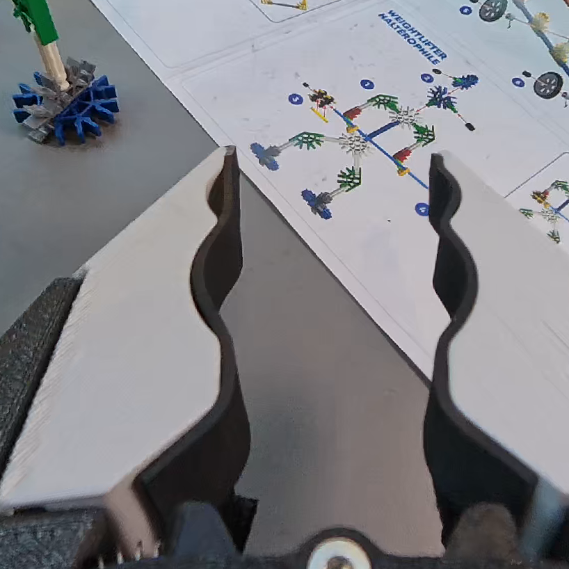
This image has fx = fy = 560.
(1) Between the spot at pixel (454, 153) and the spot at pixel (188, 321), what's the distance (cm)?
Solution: As the crow flies, the spot at pixel (454, 153) to the spot at pixel (188, 321) is 19.4 cm.
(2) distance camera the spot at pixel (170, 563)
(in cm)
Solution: The estimated depth of the spot at pixel (170, 563) from the camera is 5.8 cm.
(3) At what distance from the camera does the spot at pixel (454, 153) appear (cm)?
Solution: In this image, the depth of the spot at pixel (454, 153) is roughly 24.5 cm.
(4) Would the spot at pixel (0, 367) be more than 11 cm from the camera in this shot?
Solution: no
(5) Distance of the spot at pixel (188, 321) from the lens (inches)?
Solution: In camera coordinates, the spot at pixel (188, 321) has a depth of 3.5 in.
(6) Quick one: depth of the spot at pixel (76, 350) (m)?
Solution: The distance between the lens and the spot at pixel (76, 350) is 0.085 m.
